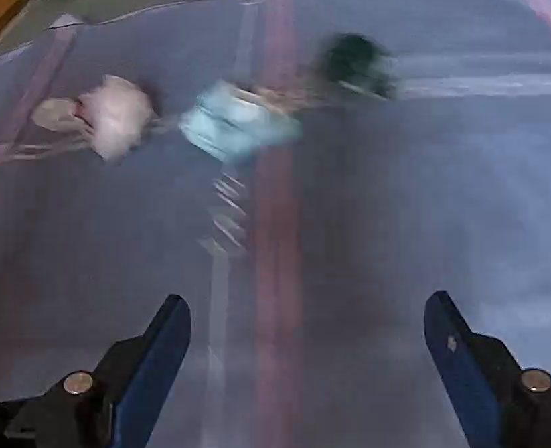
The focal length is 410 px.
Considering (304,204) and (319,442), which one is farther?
(304,204)

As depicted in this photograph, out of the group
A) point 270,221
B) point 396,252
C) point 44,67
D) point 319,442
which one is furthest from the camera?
point 44,67

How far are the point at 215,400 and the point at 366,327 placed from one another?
0.097 metres

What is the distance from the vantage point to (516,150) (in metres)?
0.276

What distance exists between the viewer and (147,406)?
0.274ft

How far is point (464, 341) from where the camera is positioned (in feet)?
0.267

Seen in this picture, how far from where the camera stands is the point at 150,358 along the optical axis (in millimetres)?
91

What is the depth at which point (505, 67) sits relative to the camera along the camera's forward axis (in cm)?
33.2

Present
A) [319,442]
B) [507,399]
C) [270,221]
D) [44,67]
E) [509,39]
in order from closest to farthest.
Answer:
1. [507,399]
2. [319,442]
3. [270,221]
4. [509,39]
5. [44,67]

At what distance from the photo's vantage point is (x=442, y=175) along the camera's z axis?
279 mm

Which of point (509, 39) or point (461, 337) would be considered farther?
point (509, 39)

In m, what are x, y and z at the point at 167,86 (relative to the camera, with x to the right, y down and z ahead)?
(-0.117, -0.144, 0.411)

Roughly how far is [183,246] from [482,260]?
0.666ft

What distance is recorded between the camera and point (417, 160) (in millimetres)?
290

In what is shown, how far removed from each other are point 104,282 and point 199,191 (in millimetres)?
102

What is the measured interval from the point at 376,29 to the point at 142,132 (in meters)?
0.268

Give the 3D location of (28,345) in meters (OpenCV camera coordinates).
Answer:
(-0.188, 0.095, 0.262)

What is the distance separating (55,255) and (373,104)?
0.979 feet

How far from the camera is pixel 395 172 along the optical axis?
0.946 ft

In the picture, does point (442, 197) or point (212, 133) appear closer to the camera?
point (442, 197)

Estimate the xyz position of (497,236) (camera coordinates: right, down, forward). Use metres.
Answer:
(0.144, 0.010, 0.241)

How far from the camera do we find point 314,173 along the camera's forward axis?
0.304 metres

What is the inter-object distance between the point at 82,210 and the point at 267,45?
259 mm
